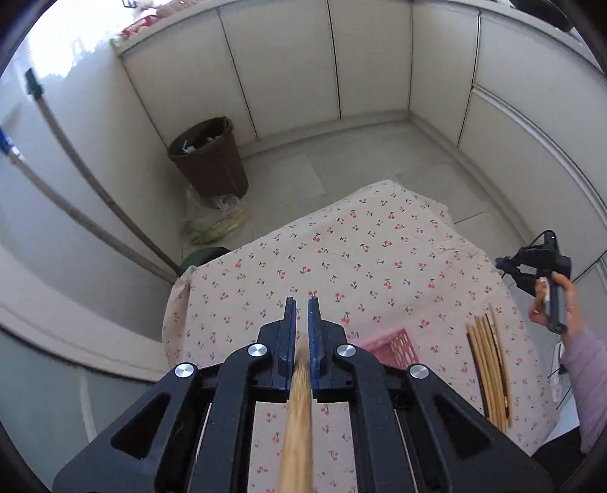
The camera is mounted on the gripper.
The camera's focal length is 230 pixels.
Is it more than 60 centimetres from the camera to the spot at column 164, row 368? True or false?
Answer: false
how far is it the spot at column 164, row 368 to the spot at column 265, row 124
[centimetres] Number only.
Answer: 97.7
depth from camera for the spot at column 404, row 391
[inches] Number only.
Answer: 2.3
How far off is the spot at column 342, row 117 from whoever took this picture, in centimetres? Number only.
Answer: 100.1
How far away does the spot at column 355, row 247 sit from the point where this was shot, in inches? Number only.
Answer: 16.0
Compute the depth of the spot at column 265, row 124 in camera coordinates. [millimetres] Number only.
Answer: 929
